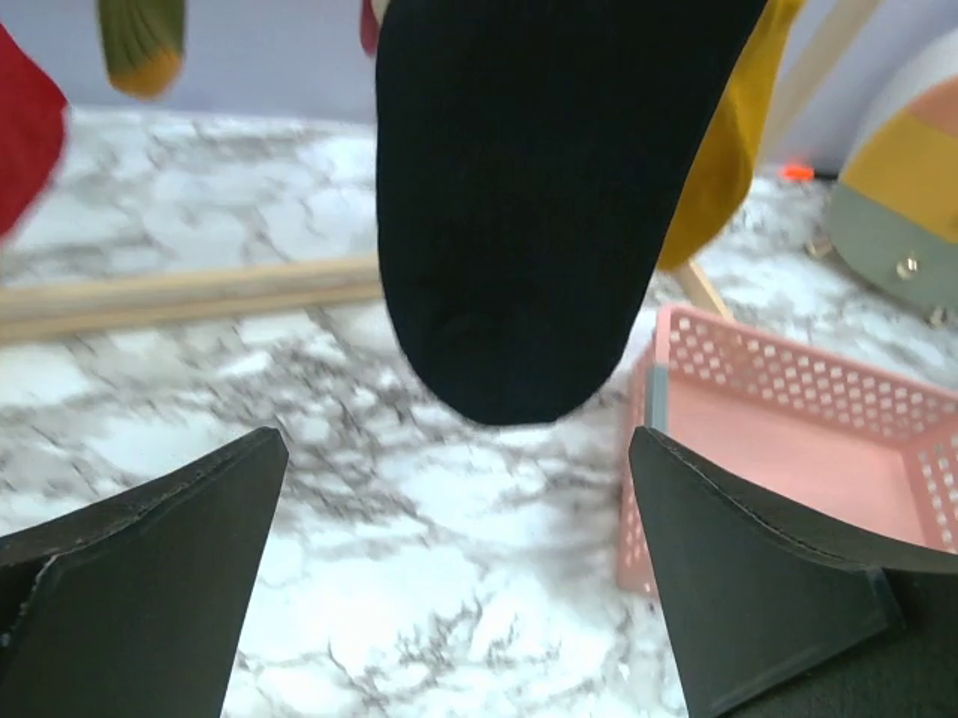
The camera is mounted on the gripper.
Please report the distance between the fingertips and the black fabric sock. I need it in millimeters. 52 millimeters
